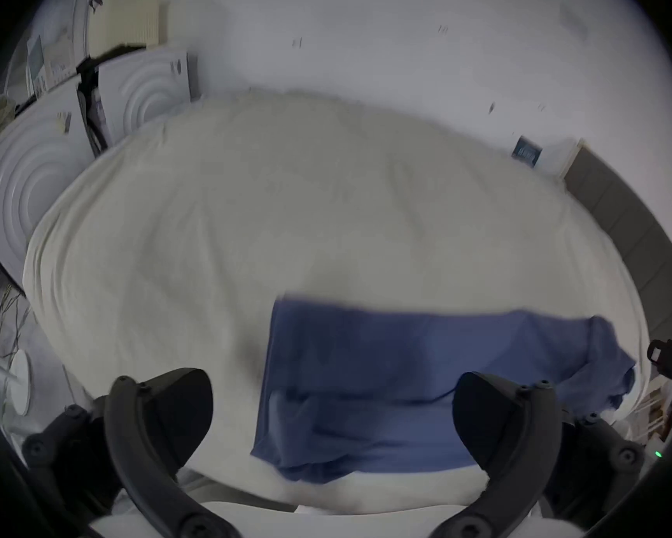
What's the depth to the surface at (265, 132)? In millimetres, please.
430 millimetres
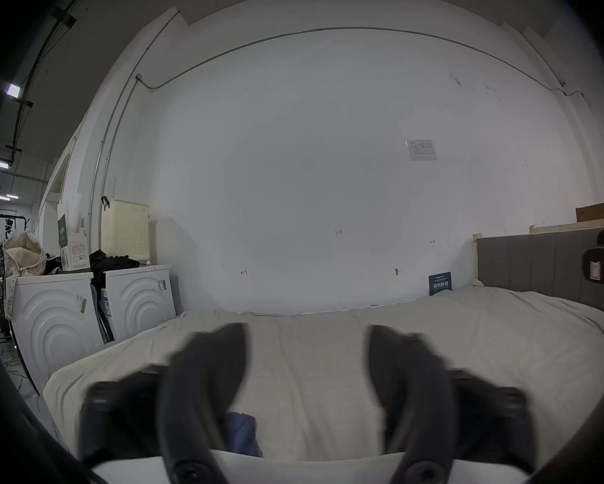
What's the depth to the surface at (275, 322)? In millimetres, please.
947 millimetres
